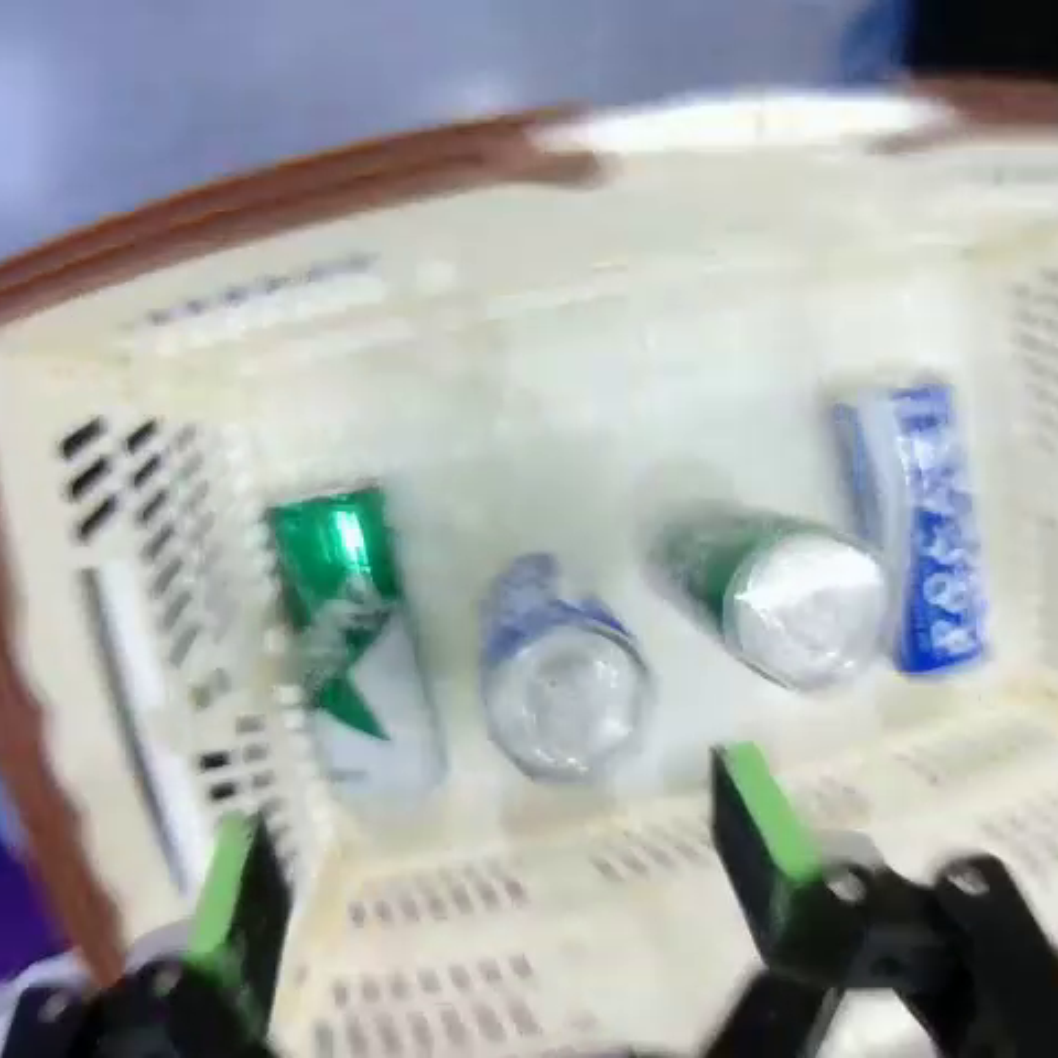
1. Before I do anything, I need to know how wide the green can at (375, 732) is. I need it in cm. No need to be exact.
5 centimetres, roughly.
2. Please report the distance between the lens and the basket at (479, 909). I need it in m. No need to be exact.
0.30 metres or so.
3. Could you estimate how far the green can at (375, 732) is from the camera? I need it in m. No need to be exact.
The depth is 0.34 metres.
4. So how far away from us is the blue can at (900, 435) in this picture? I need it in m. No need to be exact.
Roughly 0.29 metres from the viewpoint.
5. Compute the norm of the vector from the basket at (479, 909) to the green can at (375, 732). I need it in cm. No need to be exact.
It comes to 9 centimetres.
